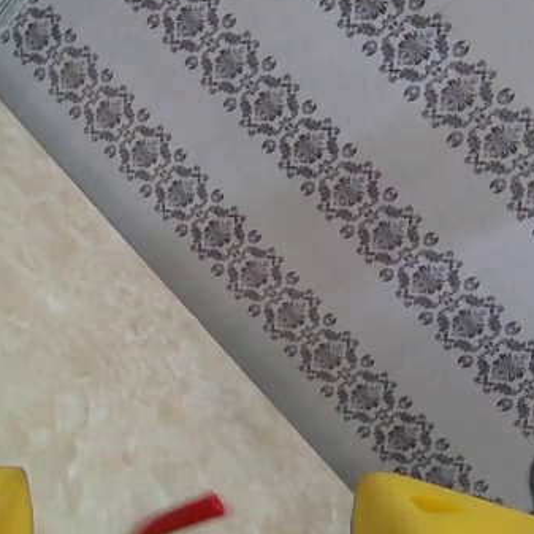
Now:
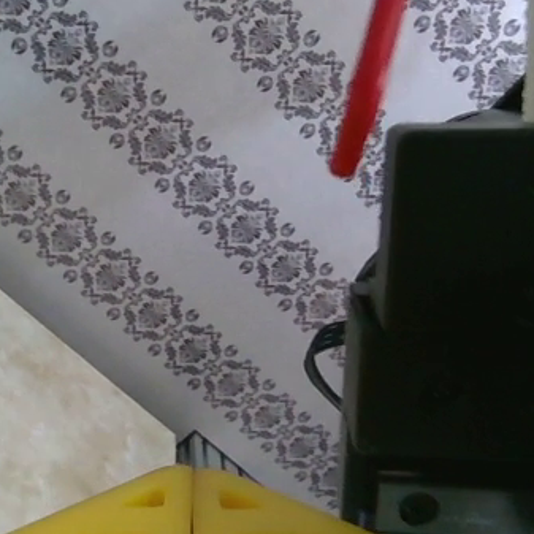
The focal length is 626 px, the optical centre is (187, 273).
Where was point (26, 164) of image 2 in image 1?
[263, 246]
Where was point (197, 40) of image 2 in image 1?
[432, 144]
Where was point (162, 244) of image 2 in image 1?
[381, 330]
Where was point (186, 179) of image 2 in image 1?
[410, 271]
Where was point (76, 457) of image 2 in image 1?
[286, 517]
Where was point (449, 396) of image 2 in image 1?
on the gripper
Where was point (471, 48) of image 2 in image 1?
out of view
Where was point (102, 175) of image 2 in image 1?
[330, 261]
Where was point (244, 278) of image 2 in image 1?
[463, 372]
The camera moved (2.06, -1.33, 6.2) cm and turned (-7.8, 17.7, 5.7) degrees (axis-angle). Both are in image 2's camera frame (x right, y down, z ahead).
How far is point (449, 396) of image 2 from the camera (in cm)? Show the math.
Same point in image 1: it moves with the camera, so can't triangulate
Estimated depth ~ 8.1 cm
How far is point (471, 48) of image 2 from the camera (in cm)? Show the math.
Same point in image 1: out of view, so can't triangulate
Estimated depth ~ 54.9 cm
